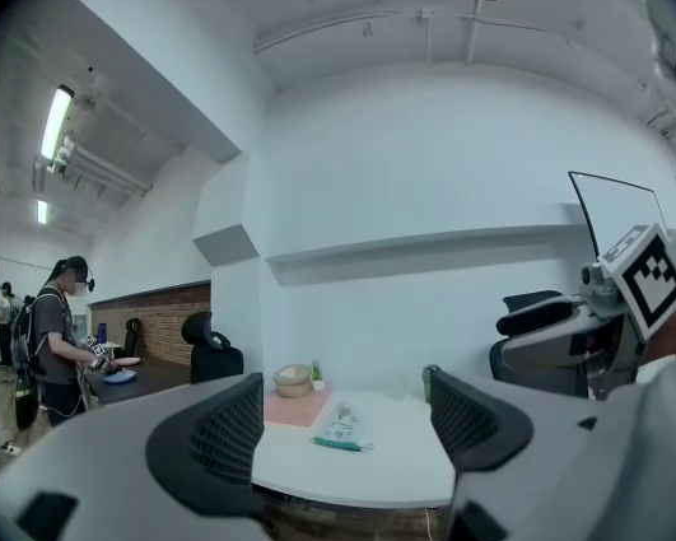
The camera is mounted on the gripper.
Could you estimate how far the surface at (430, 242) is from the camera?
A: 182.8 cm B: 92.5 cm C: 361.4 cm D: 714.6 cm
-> B
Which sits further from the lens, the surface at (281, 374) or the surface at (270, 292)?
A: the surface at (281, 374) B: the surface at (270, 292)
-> B
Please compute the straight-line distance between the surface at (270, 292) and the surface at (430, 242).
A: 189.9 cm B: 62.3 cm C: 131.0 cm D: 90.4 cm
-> D
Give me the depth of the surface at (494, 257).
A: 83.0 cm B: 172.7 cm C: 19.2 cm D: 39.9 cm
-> A
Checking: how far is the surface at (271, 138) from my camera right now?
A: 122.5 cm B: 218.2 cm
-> A
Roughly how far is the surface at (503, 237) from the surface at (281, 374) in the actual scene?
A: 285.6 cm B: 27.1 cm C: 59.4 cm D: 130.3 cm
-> D
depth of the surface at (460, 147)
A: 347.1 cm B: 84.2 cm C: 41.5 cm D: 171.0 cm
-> B
